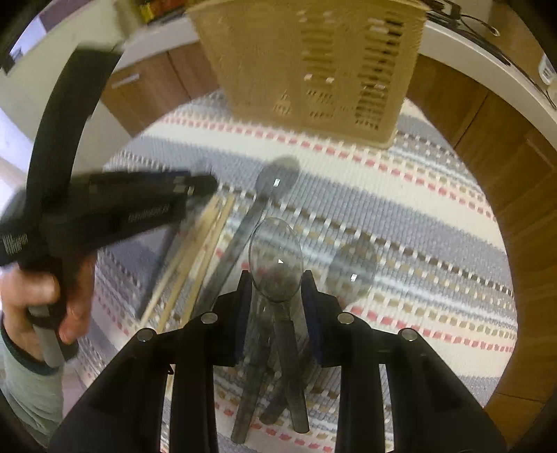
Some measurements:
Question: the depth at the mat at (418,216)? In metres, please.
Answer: about 0.154 metres

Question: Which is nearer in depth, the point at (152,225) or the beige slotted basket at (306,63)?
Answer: the point at (152,225)

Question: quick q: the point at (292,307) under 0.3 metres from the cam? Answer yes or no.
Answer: yes

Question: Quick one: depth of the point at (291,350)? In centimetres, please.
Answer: about 12.7 centimetres

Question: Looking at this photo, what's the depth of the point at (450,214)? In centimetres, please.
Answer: about 14.8 centimetres

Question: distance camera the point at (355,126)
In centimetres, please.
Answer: about 17.1 centimetres

